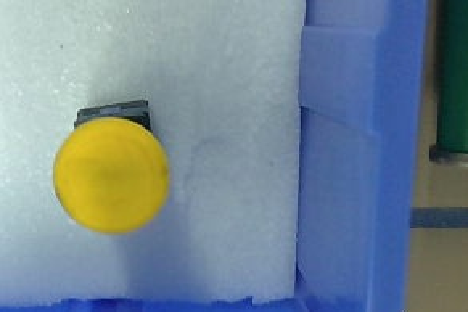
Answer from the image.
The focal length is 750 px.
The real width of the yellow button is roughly 0.04 meters.
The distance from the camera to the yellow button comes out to 0.25 meters.
